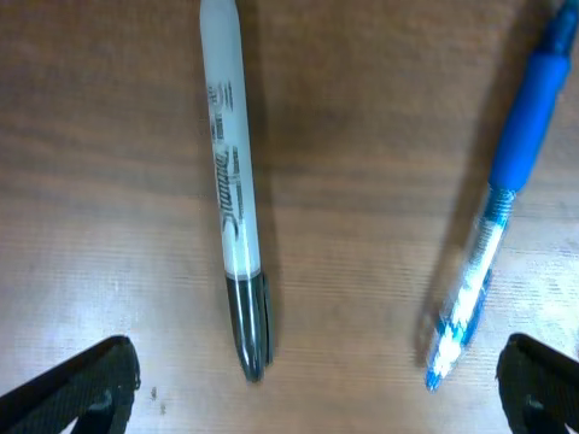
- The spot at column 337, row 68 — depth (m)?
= 0.119
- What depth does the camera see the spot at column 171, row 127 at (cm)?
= 12.8
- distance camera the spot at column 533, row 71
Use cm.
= 10.8
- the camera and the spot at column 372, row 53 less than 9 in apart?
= yes
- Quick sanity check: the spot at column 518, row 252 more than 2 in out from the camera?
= yes
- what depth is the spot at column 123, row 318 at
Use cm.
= 15.7
